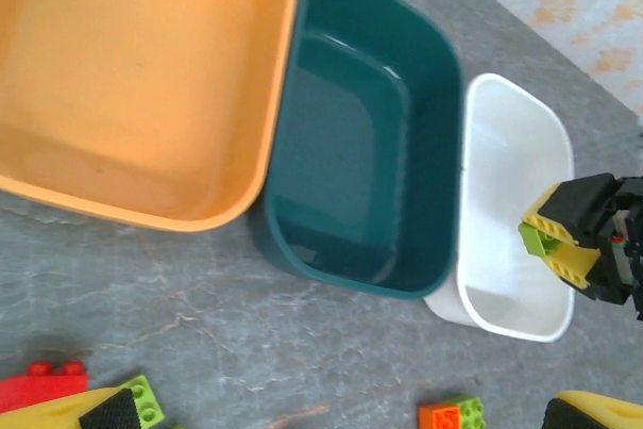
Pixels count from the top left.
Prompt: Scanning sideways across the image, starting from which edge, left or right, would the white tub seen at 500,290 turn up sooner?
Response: right

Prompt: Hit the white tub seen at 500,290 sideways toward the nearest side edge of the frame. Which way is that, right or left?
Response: right

